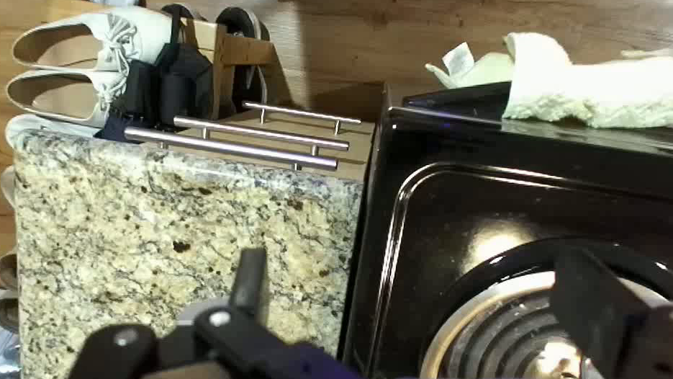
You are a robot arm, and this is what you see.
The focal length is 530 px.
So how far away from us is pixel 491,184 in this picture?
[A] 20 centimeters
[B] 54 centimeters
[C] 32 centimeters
C
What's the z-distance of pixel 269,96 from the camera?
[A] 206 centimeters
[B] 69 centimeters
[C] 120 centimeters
C
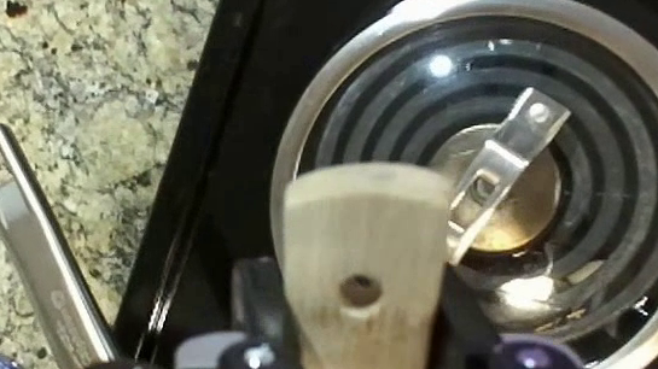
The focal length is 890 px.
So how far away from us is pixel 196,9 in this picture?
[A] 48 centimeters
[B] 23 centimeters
A
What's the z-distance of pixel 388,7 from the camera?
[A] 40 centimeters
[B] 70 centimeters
A
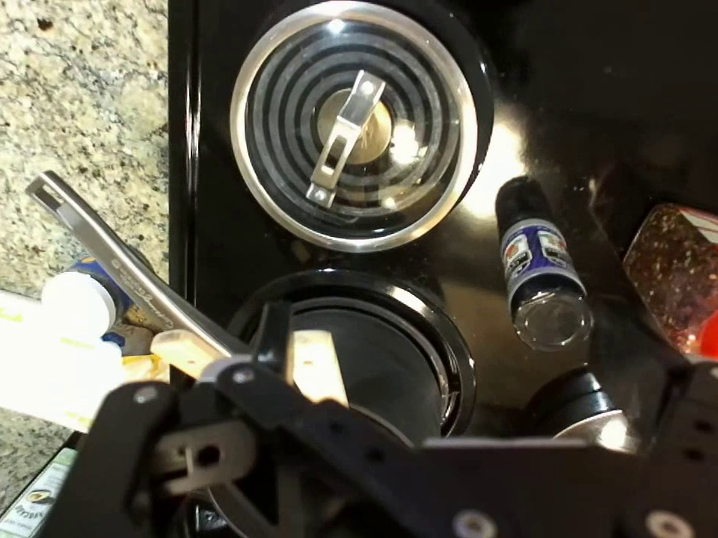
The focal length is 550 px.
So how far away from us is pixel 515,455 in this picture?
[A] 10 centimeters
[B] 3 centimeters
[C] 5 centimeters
A
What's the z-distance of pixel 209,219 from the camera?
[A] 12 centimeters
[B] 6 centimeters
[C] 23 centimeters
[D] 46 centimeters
D
